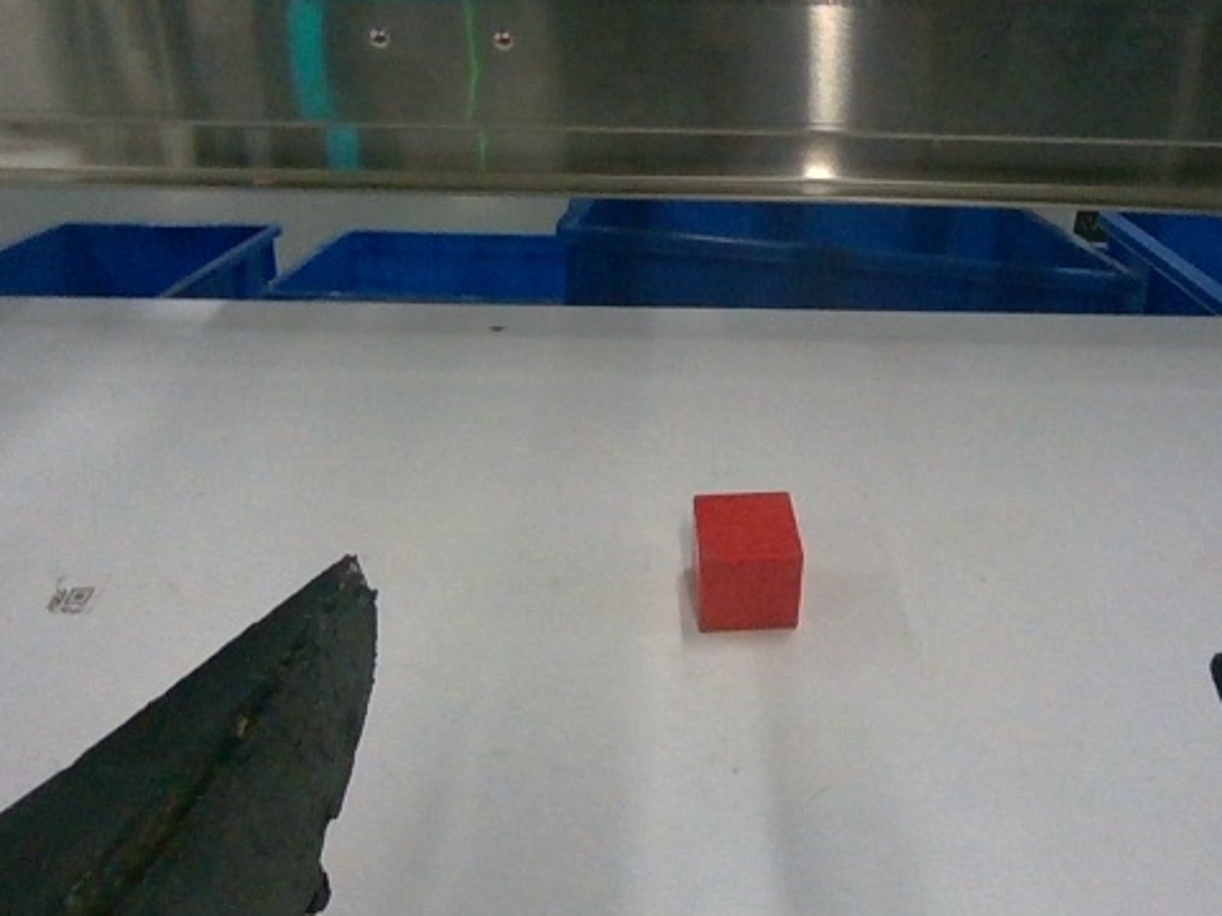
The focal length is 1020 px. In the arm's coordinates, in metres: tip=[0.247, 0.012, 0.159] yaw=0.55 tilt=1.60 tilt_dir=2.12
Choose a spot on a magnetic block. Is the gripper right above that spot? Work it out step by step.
Magnetic block: pixel (743, 560)
Going straight down, the gripper lands: below the picture
Gap right in the picture ≈ 0.001 m
Gap up in the picture ≈ 0.197 m
Picture right, in the arm's axes = (cos(yaw), sin(yaw)) = (cos(0.55), sin(0.55)) = (0.853, 0.523)
Picture up, in the arm's axes = (-sin(yaw), cos(yaw)) = (-0.523, 0.853)
Move = gap right × picture right + gap up × picture up = 0.001 × (0.853, 0.523) + 0.197 × (-0.523, 0.853) = (-0.102, 0.169) m
Target = tip + move = (0.247, 0.012) + (-0.102, 0.169) = (0.145, 0.181) m
Length of the move = √((-0.102)² + 0.169²) = 0.197 m
Lined up (within 0.02 m)? 0.197 ≥ 0.02, so no
